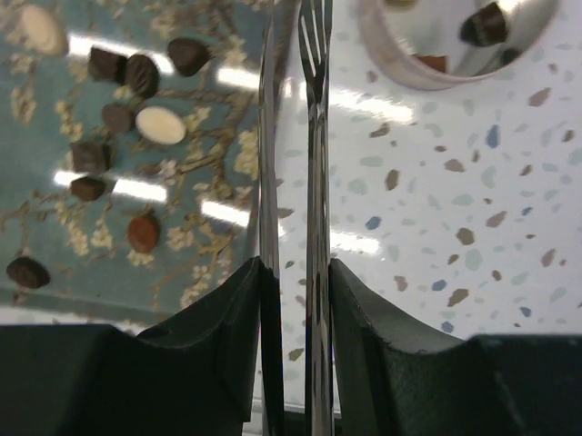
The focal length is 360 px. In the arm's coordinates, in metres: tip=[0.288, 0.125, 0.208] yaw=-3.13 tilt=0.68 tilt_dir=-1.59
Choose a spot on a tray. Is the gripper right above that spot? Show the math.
Tray: at (196, 183)
Spot straight below the gripper: (291, 200)
Offset right in the image ≈ -0.088 m
Offset up in the image ≈ 0.018 m
Image right, in the arm's axes = (cos(yaw), sin(yaw)) = (cos(-3.13), sin(-3.13)) = (-1.000, -0.012)
Image up, in the arm's axes = (-sin(yaw), cos(yaw)) = (0.012, -1.000)
Move = offset right × image right + offset up × image up = -0.088 × (-1.000, -0.012) + 0.018 × (0.012, -1.000) = (0.088, -0.017) m
Goal = tip + move = (0.288, 0.125) + (0.088, -0.017) = (0.376, 0.108) m
Length of the move = √(0.088² + (-0.017)²) = 0.090 m
Lined up (within 0.02 m)? 0.090 ≥ 0.02, so no
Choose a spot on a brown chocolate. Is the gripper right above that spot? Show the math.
Brown chocolate: at (25, 272)
Spot straight below the gripper: (291, 200)
Offset right in the image ≈ -0.253 m
Offset up in the image ≈ -0.064 m
Image right, in the arm's axes = (cos(yaw), sin(yaw)) = (cos(-3.13), sin(-3.13)) = (-1.000, -0.012)
Image up, in the arm's axes = (-sin(yaw), cos(yaw)) = (0.012, -1.000)
Move = offset right × image right + offset up × image up = -0.253 × (-1.000, -0.012) + (-0.064) × (0.012, -1.000) = (0.252, 0.067) m
Goal = tip + move = (0.288, 0.125) + (0.252, 0.067) = (0.540, 0.192) m
Length of the move = √(0.252² + 0.067²) = 0.261 m
Lined up (within 0.02 m)? 0.261 ≥ 0.02, so no
